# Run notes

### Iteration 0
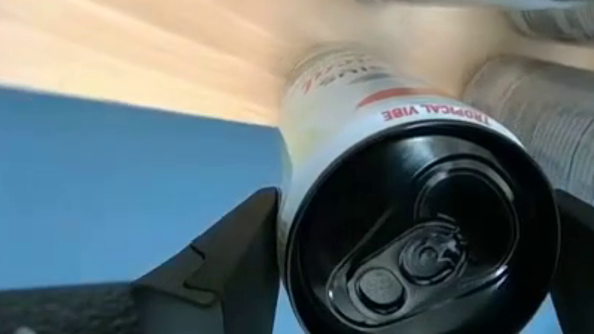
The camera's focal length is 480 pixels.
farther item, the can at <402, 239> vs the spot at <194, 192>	The spot at <194, 192>
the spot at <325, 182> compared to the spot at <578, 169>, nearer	The spot at <325, 182>
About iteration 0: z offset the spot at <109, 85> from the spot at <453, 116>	15.1 cm
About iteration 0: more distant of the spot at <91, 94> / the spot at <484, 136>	The spot at <91, 94>

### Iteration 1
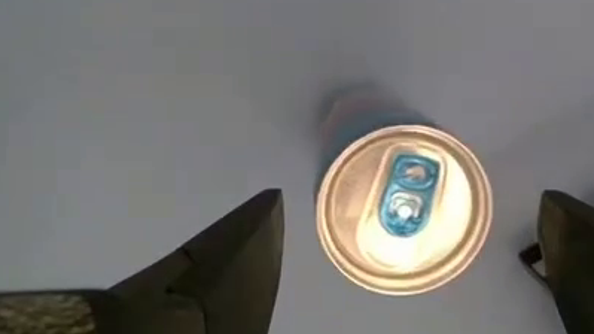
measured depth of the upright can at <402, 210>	13.8 cm

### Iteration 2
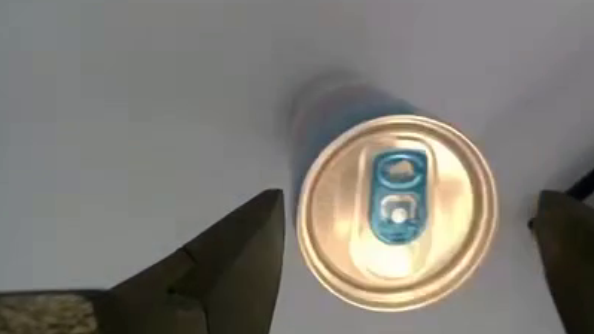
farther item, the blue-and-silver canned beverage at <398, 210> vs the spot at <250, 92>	The spot at <250, 92>
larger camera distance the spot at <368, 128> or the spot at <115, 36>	The spot at <115, 36>

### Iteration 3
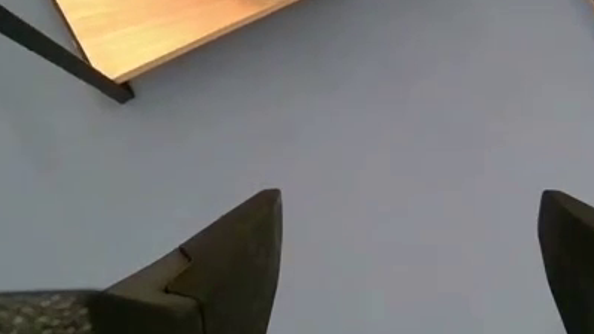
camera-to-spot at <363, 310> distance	36.3 cm
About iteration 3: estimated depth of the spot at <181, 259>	7.5 cm
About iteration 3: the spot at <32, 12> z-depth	36.8 cm
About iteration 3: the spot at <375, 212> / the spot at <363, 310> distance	7.3 cm
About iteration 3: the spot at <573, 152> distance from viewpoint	39.2 cm
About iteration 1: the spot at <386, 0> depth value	24.8 cm
